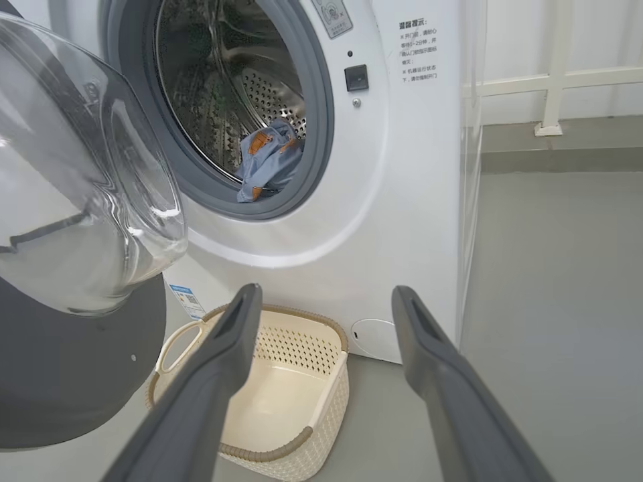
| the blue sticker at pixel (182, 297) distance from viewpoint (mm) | 672 |
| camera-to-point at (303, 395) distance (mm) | 528 |
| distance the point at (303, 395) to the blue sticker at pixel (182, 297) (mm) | 325 |
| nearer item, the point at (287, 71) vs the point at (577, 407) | point at (577, 407) |
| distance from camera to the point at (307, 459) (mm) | 359 |
